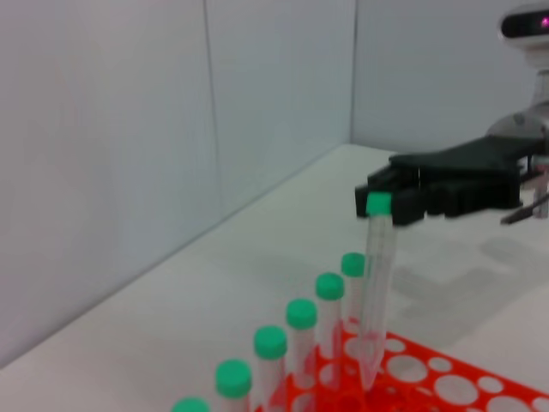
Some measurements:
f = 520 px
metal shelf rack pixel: Not found.
farther item, point (205, 181) vs point (66, 347): Point (205, 181).
rack position in the image: (419, 378)
